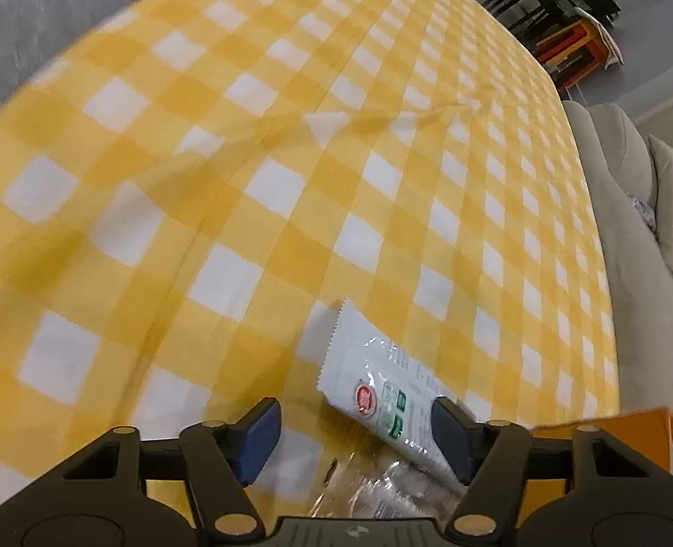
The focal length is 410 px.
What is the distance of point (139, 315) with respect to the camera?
14.9cm

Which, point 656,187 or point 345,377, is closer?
point 345,377

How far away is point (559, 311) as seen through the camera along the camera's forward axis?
340 millimetres

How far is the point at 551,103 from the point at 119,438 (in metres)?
0.806

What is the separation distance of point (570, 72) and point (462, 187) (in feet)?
8.913

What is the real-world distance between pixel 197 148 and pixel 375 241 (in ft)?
0.368

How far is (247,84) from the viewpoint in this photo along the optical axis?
0.749 feet

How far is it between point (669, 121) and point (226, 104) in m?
2.851

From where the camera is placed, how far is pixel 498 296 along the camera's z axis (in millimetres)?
286

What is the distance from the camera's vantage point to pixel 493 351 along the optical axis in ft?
0.858

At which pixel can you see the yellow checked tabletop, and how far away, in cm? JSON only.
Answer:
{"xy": [247, 191], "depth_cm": 19.9}

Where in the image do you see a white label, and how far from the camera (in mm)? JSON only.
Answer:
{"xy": [382, 382], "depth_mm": 174}

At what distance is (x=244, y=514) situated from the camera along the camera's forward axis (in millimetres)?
60

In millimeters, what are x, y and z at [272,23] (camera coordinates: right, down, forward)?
(-51, -193, 268)

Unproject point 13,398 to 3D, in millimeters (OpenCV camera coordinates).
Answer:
(-119, 42, 108)

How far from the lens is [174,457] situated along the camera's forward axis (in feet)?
0.283

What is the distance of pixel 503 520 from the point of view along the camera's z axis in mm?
55

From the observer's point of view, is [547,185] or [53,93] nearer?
[53,93]

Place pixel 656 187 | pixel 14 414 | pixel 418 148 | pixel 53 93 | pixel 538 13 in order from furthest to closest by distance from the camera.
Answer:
pixel 538 13
pixel 656 187
pixel 418 148
pixel 53 93
pixel 14 414
